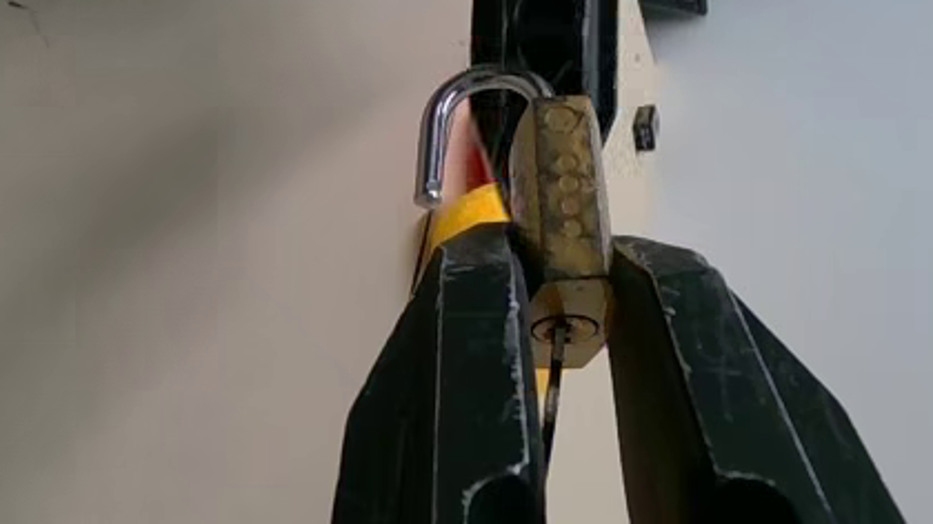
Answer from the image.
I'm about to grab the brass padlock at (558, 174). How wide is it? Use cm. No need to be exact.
1
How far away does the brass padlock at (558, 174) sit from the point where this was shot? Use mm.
109
